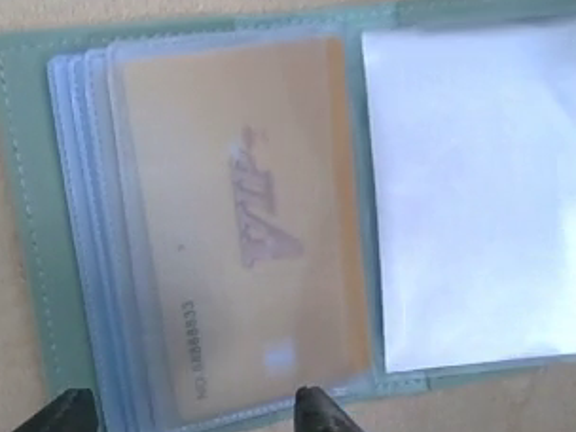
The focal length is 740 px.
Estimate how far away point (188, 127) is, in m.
0.180
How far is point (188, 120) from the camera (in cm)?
18.0
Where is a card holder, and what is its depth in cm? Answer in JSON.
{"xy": [95, 188], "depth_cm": 17.5}
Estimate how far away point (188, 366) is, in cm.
18.9
